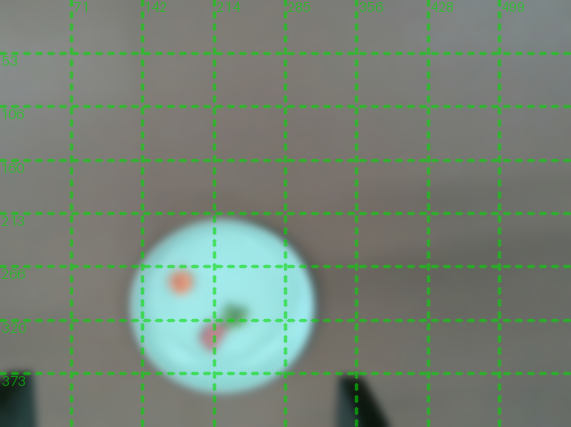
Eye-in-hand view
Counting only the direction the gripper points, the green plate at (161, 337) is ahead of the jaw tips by 16 inches.
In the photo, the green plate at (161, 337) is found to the left of the gripper.
